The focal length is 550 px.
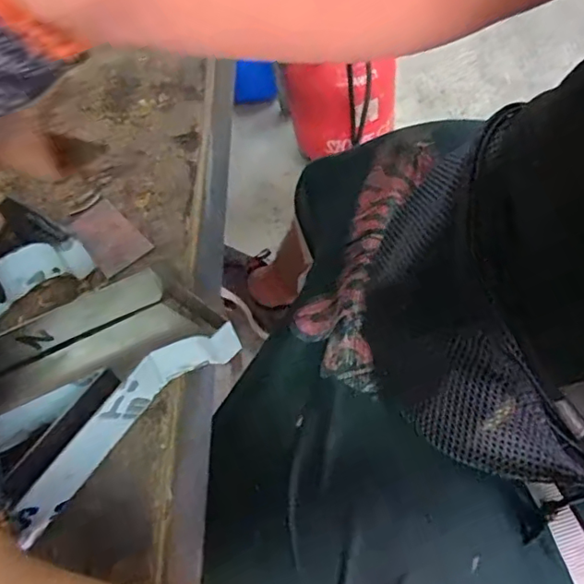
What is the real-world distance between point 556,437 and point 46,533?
0.791 feet

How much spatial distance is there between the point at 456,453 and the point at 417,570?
2.63 inches

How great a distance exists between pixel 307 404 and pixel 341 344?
5.0 cm

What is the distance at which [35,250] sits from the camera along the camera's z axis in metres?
0.26

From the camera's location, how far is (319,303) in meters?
0.47

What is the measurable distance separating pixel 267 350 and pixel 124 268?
8.25 inches

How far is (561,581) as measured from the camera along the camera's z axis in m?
0.30

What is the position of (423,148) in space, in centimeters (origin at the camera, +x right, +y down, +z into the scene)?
(12.4, -13.5, 50.3)

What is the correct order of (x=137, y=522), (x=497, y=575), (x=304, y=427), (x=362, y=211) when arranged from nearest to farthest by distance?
(x=137, y=522)
(x=497, y=575)
(x=304, y=427)
(x=362, y=211)

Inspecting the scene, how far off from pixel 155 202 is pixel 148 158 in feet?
0.11

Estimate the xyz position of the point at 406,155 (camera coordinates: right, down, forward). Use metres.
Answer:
(0.109, -0.130, 0.508)

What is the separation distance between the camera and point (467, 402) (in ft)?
1.03

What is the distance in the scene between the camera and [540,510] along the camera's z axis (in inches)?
11.75

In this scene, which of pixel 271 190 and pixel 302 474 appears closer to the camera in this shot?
pixel 302 474

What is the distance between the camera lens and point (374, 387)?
0.38m

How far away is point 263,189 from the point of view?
1.29 m

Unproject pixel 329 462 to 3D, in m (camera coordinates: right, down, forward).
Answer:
(0.025, 0.109, 0.358)

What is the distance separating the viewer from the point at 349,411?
37.5cm

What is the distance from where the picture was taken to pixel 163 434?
0.23 m

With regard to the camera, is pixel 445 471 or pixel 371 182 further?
pixel 371 182

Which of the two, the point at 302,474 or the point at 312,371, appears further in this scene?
the point at 312,371

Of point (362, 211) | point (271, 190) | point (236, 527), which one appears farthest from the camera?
point (271, 190)

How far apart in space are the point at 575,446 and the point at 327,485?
0.483 feet
